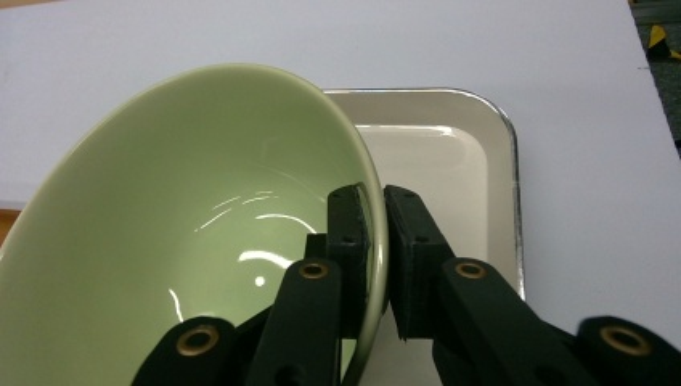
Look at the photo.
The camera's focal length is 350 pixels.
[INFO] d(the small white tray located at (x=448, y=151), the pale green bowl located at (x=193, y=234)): 11.6 centimeters
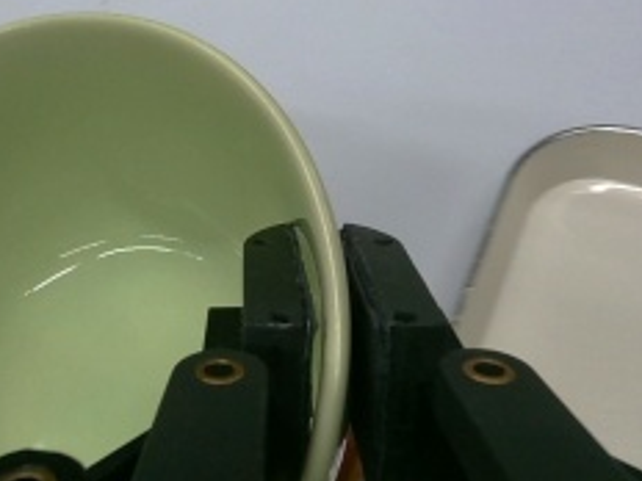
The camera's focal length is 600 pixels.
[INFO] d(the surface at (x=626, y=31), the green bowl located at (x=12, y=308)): 23.9 centimeters
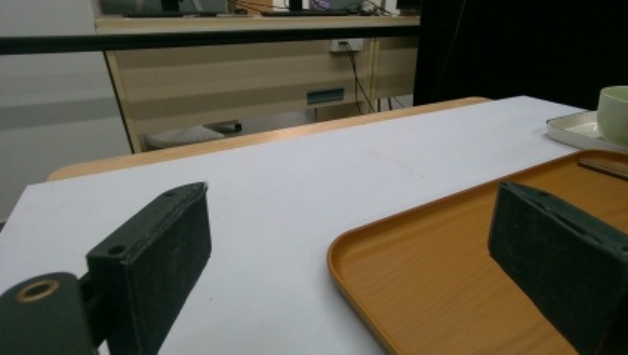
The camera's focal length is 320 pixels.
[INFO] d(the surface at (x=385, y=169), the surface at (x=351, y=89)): 135.4 centimeters
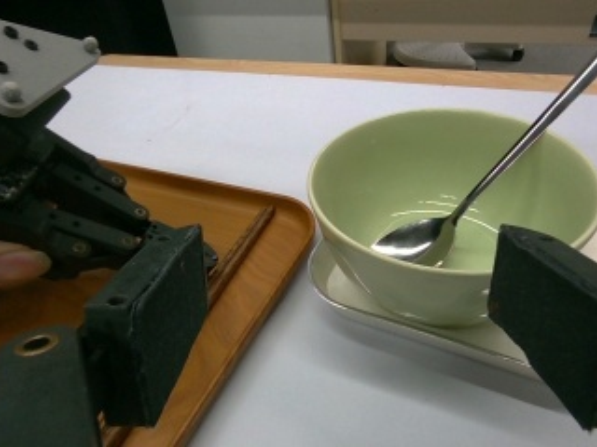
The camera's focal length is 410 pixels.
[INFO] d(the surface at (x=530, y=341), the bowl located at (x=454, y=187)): 15.5 centimeters
